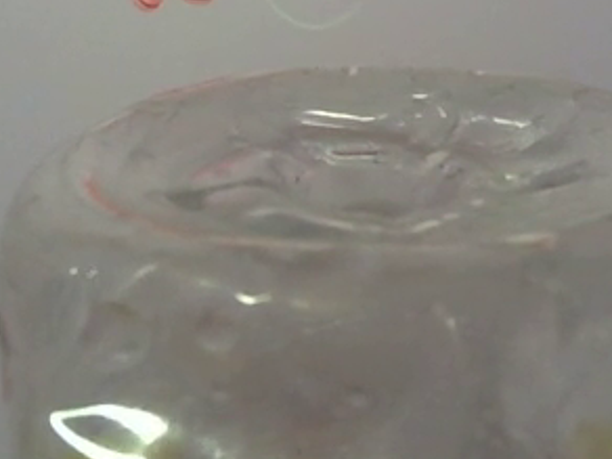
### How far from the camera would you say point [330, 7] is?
The camera is 0.372 m from point [330, 7].

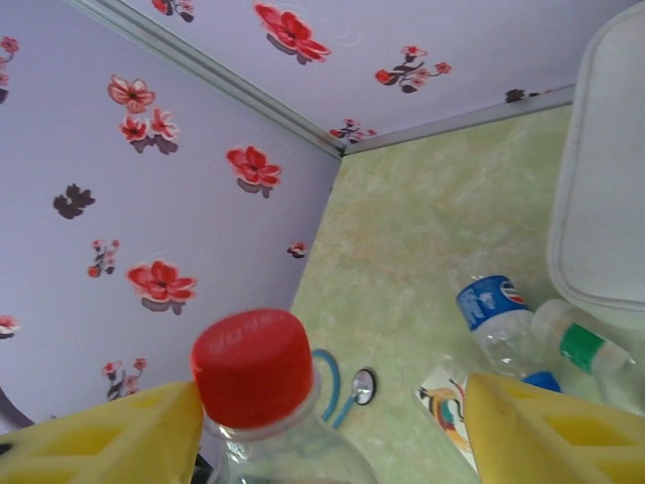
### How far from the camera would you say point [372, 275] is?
The camera is 0.592 m from point [372, 275].

